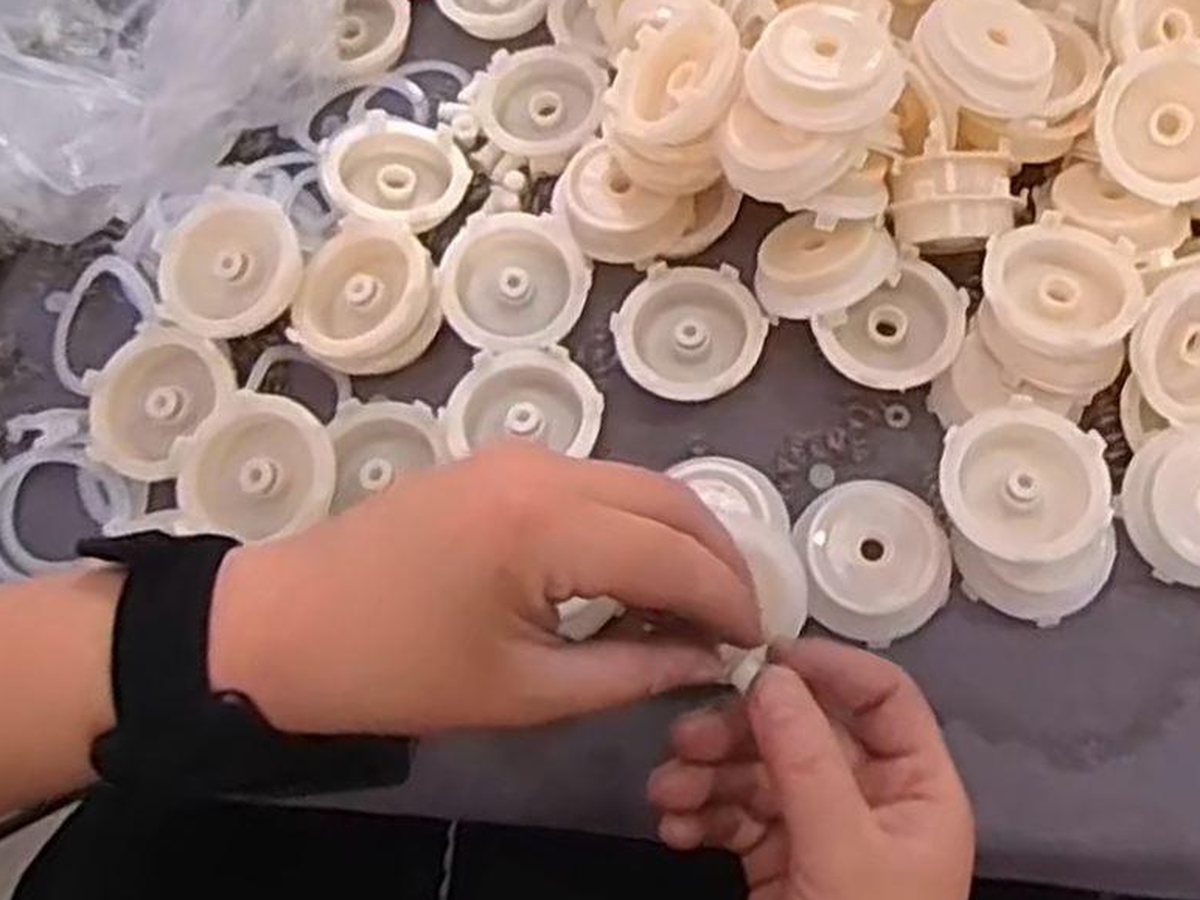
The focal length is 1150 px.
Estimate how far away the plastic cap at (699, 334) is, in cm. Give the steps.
Edge pixels: (610, 327), (769, 327)
True size ≈ 6.0 cm
Apparent size = 769 − 610 = 159 px
Depth = focal length × true size ÷ apparent size = 1150 × 6.0 ÷ 159 = 43.4 cm
